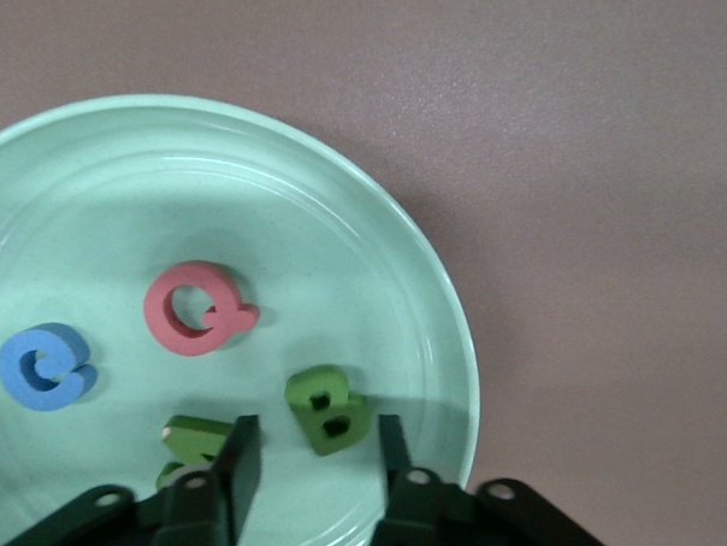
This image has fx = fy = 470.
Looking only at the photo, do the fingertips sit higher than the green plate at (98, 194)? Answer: No.
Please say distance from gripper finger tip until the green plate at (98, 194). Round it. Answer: Looks like 0.11 meters.
